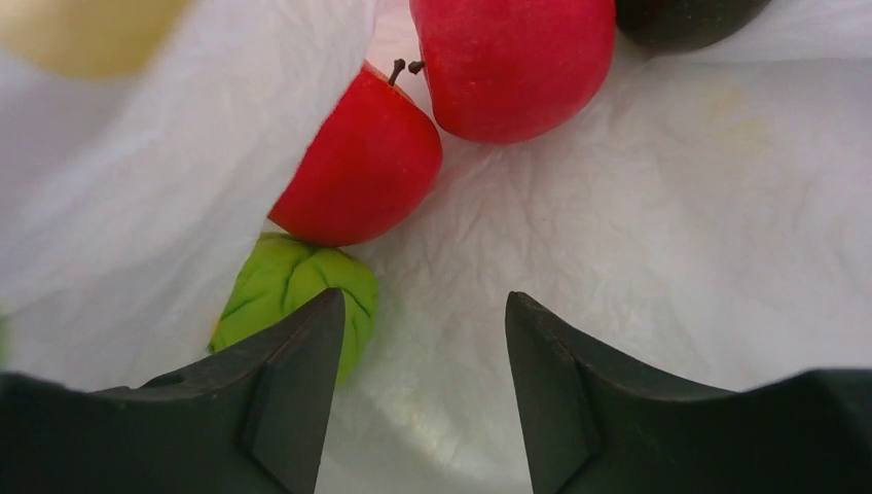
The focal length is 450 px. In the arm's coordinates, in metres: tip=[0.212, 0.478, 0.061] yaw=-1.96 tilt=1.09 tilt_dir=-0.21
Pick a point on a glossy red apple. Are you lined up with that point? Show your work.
Glossy red apple: pixel (360, 166)
Where the gripper would land, going straight down: (461, 308)
Offset right in the image ≈ -0.022 m
Offset up in the image ≈ 0.048 m
Image right, in the arm's axes = (cos(yaw), sin(yaw)) = (cos(-1.96), sin(-1.96)) = (-0.379, -0.925)
Image up, in the arm's axes = (-sin(yaw), cos(yaw)) = (0.925, -0.379)
Move = offset right × image right + offset up × image up = -0.022 × (-0.379, -0.925) + 0.048 × (0.925, -0.379) = (0.053, 0.002) m
New position = tip + move = (0.212, 0.478) + (0.053, 0.002) = (0.265, 0.480) m
Length of the move = √(0.053² + 0.002²) = 0.053 m
Lined up (within 0.02 m)? 0.053 ≥ 0.02, so no
